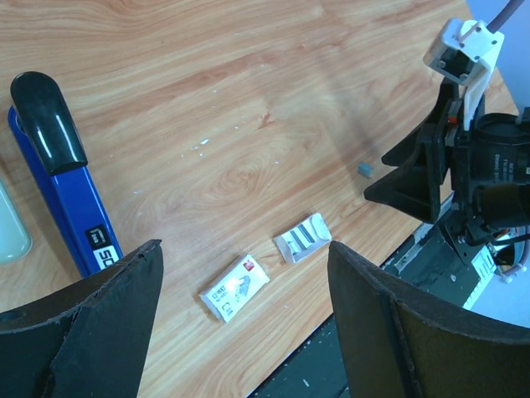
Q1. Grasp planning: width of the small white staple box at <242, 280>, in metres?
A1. ~0.031 metres.

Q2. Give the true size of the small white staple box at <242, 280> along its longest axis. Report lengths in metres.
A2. ~0.056 metres.

